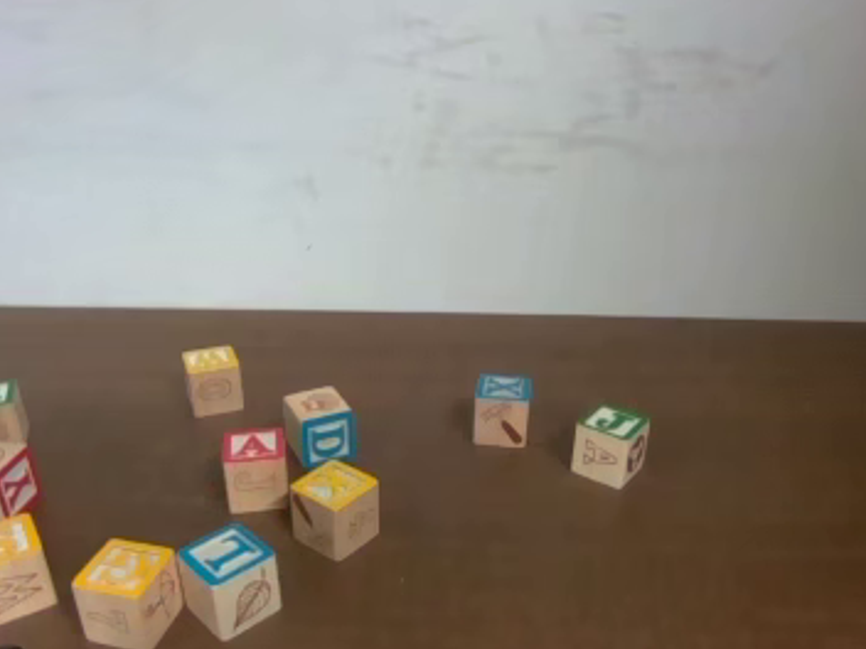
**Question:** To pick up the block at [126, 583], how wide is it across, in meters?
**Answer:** 0.044 m

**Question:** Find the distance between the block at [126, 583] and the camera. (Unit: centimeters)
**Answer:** 31.4 cm

